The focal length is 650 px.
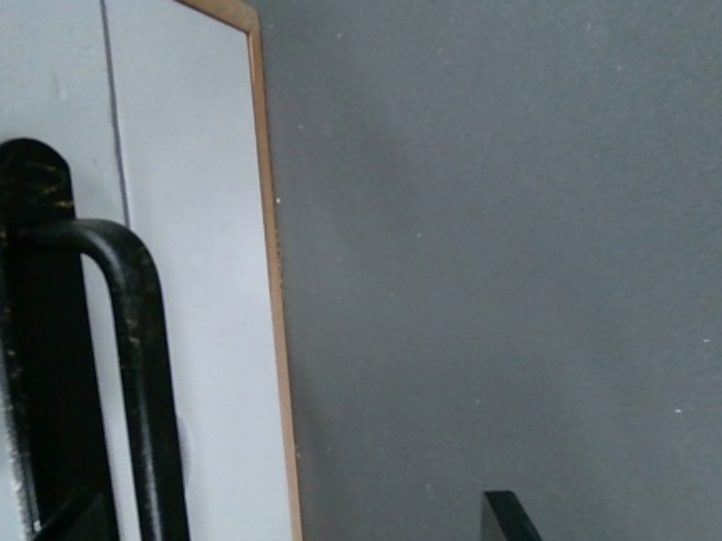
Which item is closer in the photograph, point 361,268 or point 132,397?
point 132,397

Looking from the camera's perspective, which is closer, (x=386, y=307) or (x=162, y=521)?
(x=162, y=521)

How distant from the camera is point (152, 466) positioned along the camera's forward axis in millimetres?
159

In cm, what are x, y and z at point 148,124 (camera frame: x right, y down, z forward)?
(-7.0, -4.9, 21.3)

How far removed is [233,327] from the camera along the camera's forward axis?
0.885 feet

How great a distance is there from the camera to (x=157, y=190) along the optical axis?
0.216 m

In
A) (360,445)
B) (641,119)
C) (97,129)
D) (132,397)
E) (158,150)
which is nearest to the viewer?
(132,397)

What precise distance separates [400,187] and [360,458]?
135 mm

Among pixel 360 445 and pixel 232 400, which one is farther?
pixel 360 445

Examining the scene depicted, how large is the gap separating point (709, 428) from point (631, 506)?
4.9cm

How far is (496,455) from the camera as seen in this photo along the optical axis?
300 millimetres

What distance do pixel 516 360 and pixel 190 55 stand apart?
187mm

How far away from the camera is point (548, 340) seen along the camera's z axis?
286mm

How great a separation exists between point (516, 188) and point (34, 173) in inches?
7.57

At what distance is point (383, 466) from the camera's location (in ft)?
1.040

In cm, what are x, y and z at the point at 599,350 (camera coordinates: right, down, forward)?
(10.3, 3.5, 28.1)

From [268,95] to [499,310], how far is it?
147 millimetres

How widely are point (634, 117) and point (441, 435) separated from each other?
0.163m

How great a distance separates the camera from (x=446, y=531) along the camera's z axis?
312mm

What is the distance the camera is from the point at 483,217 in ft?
0.941

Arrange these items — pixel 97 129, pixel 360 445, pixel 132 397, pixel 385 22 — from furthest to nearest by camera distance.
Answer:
1. pixel 360 445
2. pixel 385 22
3. pixel 97 129
4. pixel 132 397

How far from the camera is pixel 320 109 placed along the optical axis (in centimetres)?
30.1

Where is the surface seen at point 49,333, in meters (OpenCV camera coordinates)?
(-0.082, 0.017, 0.165)
